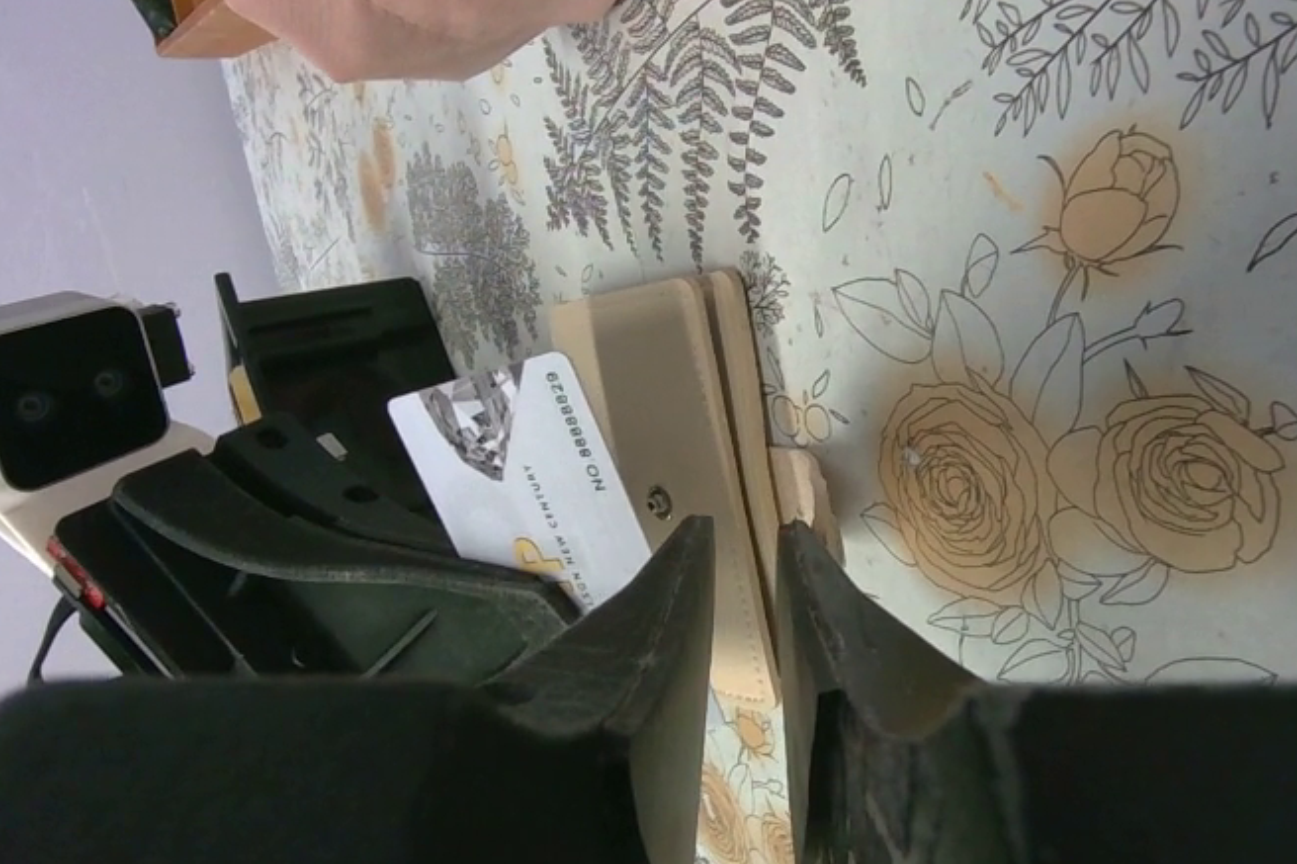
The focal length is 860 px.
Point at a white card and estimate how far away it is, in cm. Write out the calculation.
Pixel: (499, 432)
Opposite edges: (474, 377), (570, 594)
Span in the image = sqrt((570 - 474)**2 + (594 - 377)**2) = 237 px
Actual span ~ 5.0 cm
Distance from the camera = focal length * actual span / span in the image = 860 * 5.0 / 237 = 18.1 cm
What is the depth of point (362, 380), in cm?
35.3
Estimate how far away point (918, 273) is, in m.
0.147
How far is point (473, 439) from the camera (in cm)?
17.6
